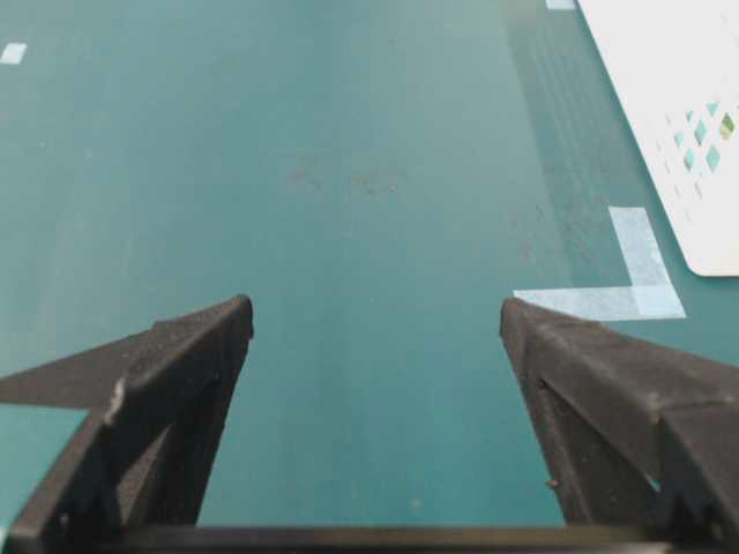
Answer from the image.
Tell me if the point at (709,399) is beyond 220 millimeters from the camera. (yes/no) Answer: no
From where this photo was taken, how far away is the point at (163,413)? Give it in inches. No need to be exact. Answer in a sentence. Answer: The distance between the lens and the point at (163,413) is 4 inches.
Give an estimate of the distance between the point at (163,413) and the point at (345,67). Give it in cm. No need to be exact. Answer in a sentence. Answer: The estimated distance from the point at (345,67) to the point at (163,413) is 34 centimeters.
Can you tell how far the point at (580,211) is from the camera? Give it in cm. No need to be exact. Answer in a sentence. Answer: Looking through the camera, the point at (580,211) is about 36 centimeters away.
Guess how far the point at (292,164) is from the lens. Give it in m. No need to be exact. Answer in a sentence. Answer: Looking through the camera, the point at (292,164) is about 0.37 meters away.
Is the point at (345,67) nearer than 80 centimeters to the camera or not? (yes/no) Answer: yes
